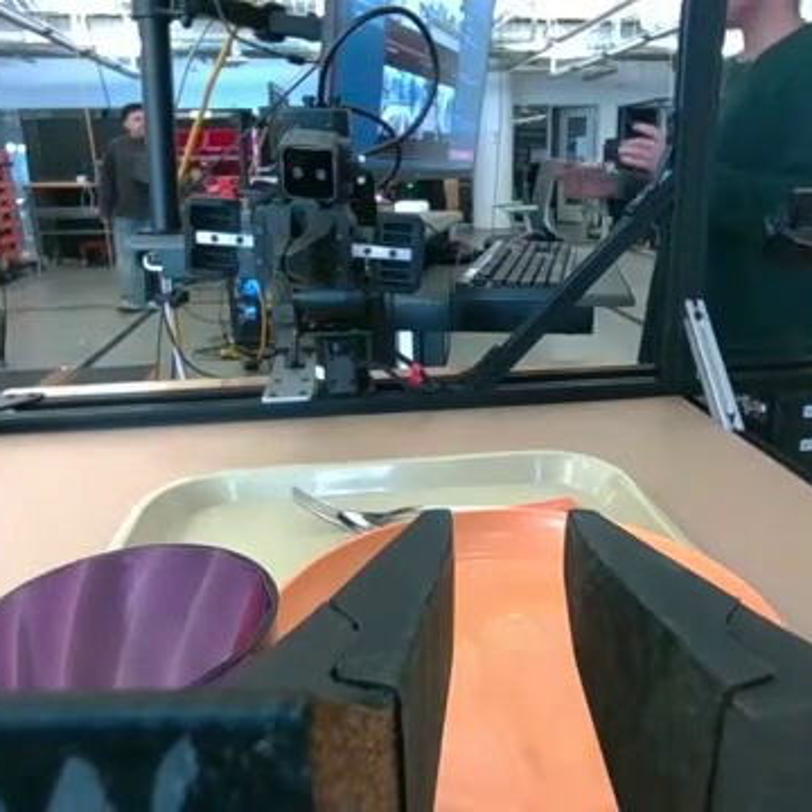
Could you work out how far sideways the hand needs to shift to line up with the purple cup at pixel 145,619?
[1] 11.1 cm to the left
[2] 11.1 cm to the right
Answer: [1] 11.1 cm to the left
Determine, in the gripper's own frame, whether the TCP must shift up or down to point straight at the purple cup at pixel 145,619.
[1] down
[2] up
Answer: [1] down
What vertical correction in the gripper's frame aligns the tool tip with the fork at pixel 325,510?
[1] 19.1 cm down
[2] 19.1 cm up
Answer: [1] 19.1 cm down
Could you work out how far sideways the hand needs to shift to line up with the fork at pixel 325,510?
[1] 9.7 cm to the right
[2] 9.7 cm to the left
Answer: [2] 9.7 cm to the left
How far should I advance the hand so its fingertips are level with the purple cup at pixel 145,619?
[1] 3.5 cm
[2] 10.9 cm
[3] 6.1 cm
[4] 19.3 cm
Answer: [2] 10.9 cm
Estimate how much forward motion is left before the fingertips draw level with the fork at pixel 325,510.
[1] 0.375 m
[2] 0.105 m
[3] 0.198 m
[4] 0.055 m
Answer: [1] 0.375 m
